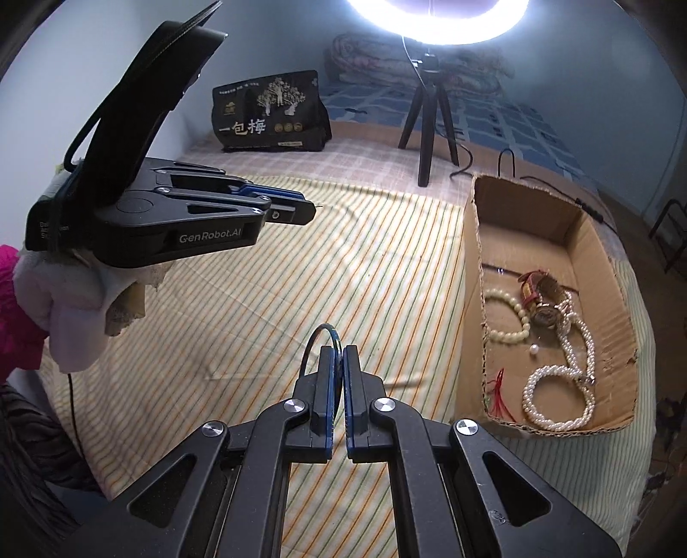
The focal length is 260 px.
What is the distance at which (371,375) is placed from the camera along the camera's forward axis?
3.90 inches

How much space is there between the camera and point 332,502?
14.1 centimetres

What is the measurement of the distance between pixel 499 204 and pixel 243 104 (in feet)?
1.533

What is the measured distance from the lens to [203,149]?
0.503 metres

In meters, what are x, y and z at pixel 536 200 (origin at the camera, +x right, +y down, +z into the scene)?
(0.238, -0.102, 0.240)

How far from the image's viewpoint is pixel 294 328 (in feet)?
0.742

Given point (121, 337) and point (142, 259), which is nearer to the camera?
point (142, 259)

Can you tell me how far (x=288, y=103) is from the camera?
38.1 cm

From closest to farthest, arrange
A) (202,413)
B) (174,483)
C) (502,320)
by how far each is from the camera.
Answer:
(174,483) < (202,413) < (502,320)

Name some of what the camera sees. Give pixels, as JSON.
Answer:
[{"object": "blue bangle", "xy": [318, 344]}]

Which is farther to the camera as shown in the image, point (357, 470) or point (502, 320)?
point (502, 320)

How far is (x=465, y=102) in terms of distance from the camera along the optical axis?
2.407 feet

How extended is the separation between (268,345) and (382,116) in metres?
0.616

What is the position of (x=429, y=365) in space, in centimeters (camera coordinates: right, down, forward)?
(7.3, 6.4, 19.6)

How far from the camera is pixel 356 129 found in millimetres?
484

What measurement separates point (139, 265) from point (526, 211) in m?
0.363

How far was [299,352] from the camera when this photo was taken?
0.700 ft

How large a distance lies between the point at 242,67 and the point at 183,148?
31.4 centimetres
